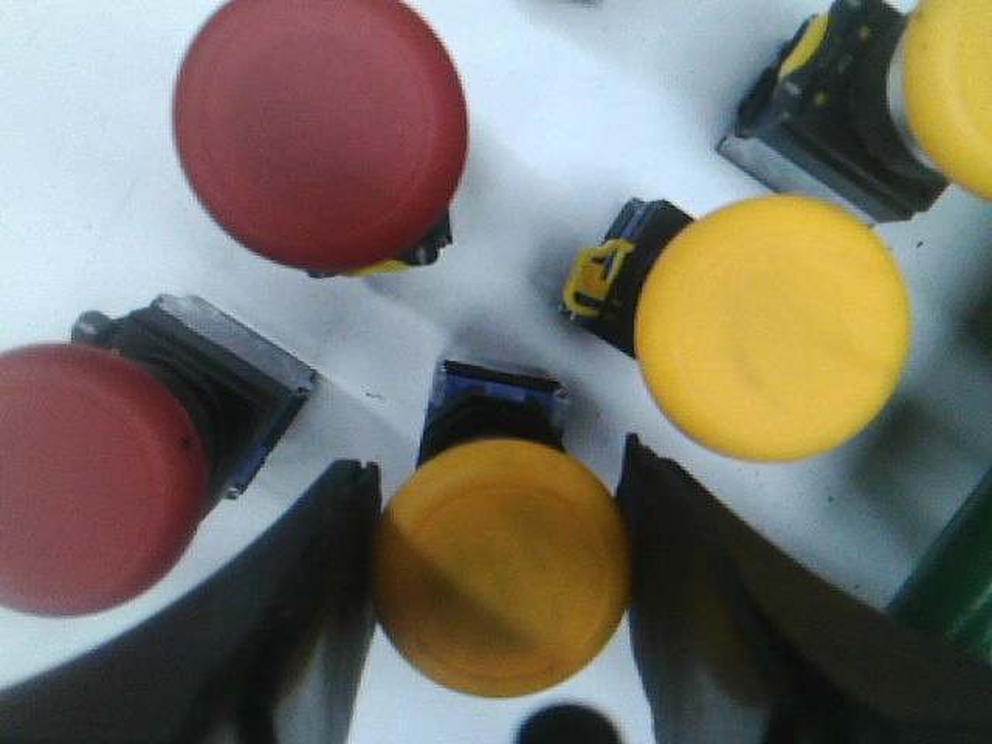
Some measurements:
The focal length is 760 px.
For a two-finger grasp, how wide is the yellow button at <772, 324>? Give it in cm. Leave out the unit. 3.8
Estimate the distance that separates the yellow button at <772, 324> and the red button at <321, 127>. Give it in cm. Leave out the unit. 6.7
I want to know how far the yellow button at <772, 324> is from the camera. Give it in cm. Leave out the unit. 10.6
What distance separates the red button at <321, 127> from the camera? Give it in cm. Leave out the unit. 10.0
